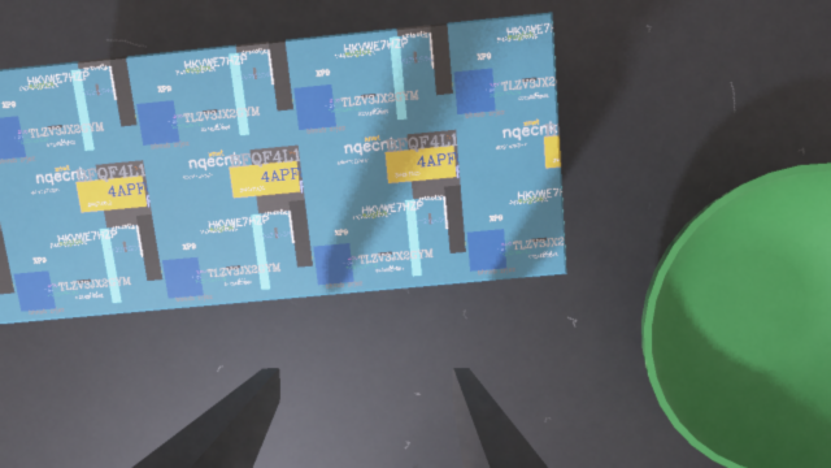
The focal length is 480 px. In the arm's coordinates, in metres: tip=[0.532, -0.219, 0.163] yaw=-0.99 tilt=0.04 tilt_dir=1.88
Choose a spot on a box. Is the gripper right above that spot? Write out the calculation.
Box: at (281, 169)
Going straight down, the gripper lands at: (389, 295)
Error right in the picture ~ -0.031 m
Error up in the picture ~ 0.061 m
Picture right, in the arm's axes = (cos(yaw), sin(yaw)) = (cos(-0.99), sin(-0.99)) = (0.549, -0.836)
Picture up, in the arm's axes = (-sin(yaw), cos(yaw)) = (0.836, 0.549)
Move = error right * picture right + error up * picture up = -0.031 * (0.549, -0.836) + 0.061 * (0.836, 0.549) = (0.034, 0.059) m
New position = tip + move = (0.532, -0.219) + (0.034, 0.059) = (0.566, -0.160) m
Distance to move = sqrt(0.034**2 + 0.059**2) = 0.068 m
Lined up (within 0.02 m)? 0.068 >= 0.02, so no
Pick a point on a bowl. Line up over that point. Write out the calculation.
Bowl: at (748, 324)
Going straight down, the gripper lands at: (389, 295)
Error right in the picture ~ 0.173 m
Error up in the picture ~ -0.010 m
Picture right, in the arm's axes = (cos(yaw), sin(yaw)) = (cos(-0.99), sin(-0.99)) = (0.549, -0.836)
Picture up, in the arm's axes = (-sin(yaw), cos(yaw)) = (0.836, 0.549)
Move = error right * picture right + error up * picture up = 0.173 * (0.549, -0.836) + (-0.010) * (0.836, 0.549) = (0.087, -0.150) m
New position = tip + move = (0.532, -0.219) + (0.087, -0.150) = (0.619, -0.369) m
Distance to move = sqrt(0.087**2 + (-0.150)**2) = 0.173 m
Lined up before the move (within 0.02 m)? 0.173 >= 0.02, so no
